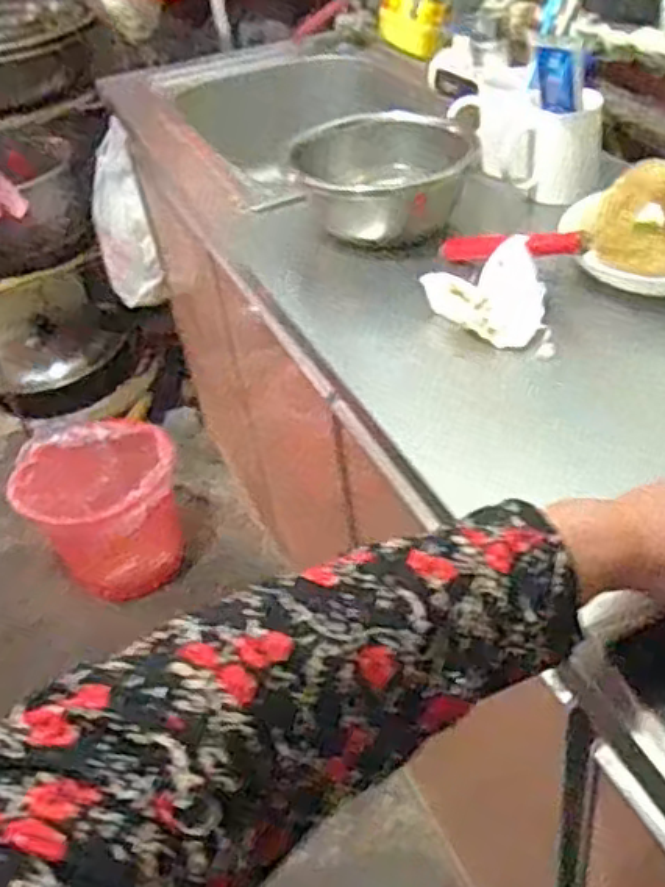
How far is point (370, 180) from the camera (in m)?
0.86
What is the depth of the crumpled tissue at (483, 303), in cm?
76.4
